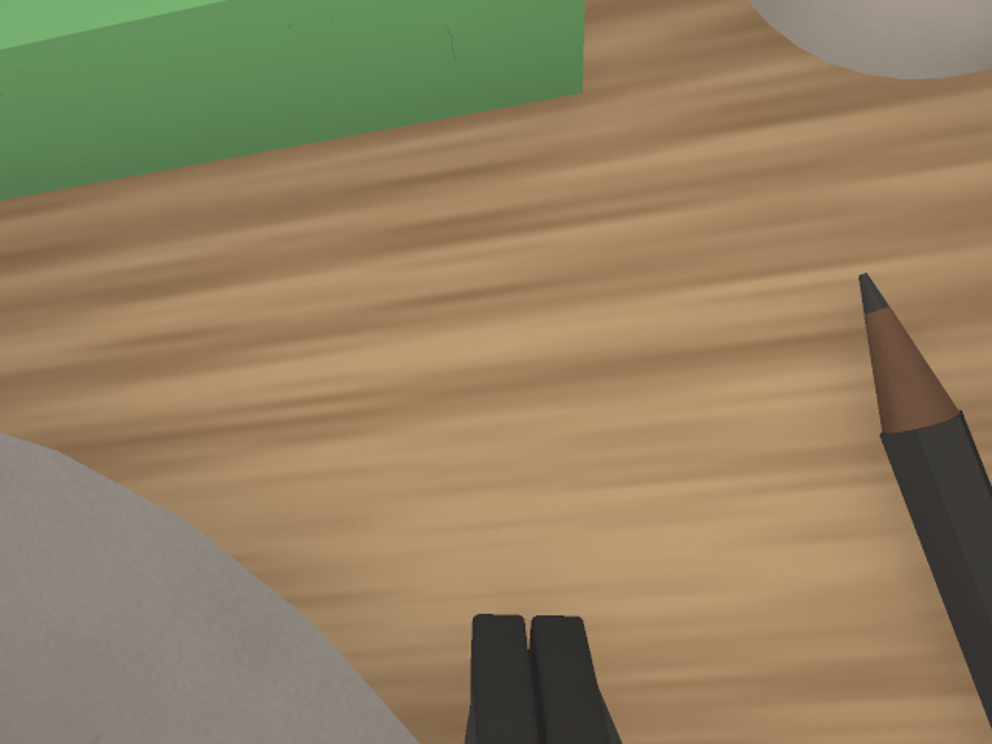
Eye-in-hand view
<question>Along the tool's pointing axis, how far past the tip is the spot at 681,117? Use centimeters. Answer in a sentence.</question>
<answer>In the gripper's forward direction, the gap from the tips to the spot at 681,117 measures 3.3 centimeters.</answer>
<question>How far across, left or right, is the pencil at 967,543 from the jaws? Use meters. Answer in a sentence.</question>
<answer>The lateral offset of the pencil at 967,543 from the gripper fingertips is 0.051 meters to the right.</answer>
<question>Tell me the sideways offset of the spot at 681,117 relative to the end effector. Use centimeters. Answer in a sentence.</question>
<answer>Taken left-right from the claw, the spot at 681,117 is located 2.2 centimeters to the right.</answer>
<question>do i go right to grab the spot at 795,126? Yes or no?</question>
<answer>Yes</answer>
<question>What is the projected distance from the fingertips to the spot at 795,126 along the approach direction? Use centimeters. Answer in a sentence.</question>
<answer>The spot at 795,126 lies ahead of the gripper tips, along the gripper axis, by 3.0 centimeters.</answer>
